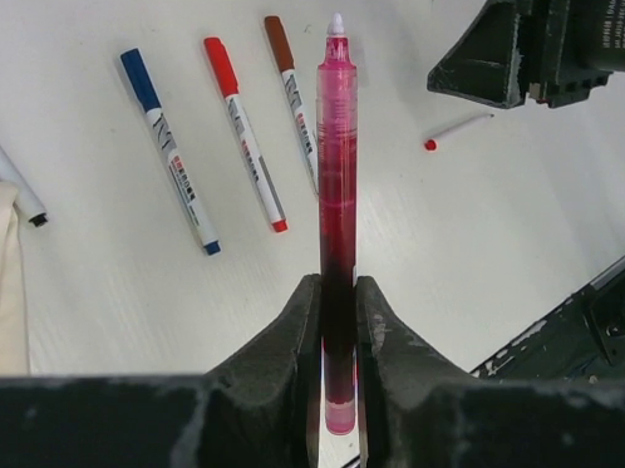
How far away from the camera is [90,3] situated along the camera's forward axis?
31.4cm

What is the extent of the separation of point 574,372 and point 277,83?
37.1 cm

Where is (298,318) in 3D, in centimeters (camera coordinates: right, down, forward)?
(-0.3, 1.8, 10.7)

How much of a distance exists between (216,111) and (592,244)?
0.391 m

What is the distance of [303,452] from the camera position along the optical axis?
2.90 inches

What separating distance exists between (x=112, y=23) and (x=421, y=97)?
0.793ft

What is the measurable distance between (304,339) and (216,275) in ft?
0.777

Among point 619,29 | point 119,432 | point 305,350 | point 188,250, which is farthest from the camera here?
point 188,250

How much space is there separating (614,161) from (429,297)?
0.297 metres

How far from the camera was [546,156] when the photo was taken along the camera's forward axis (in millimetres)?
467

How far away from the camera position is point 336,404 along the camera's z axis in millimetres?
146

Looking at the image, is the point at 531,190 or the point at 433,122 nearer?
the point at 433,122

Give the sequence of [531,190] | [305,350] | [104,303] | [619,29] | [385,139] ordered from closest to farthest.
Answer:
[305,350], [619,29], [104,303], [385,139], [531,190]

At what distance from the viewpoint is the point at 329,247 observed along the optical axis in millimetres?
124

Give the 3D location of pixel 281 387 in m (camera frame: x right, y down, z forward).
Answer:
(-0.004, 0.022, 0.070)

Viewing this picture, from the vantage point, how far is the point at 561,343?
44.2cm

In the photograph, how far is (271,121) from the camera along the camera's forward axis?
1.161 feet

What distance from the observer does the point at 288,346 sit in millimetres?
91

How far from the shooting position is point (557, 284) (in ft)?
1.484

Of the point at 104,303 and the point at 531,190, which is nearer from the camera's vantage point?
the point at 104,303

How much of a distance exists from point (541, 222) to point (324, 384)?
1.245 feet

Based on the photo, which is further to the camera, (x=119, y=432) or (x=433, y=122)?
(x=433, y=122)

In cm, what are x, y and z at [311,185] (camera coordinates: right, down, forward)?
(0.0, -3.6, 36.1)
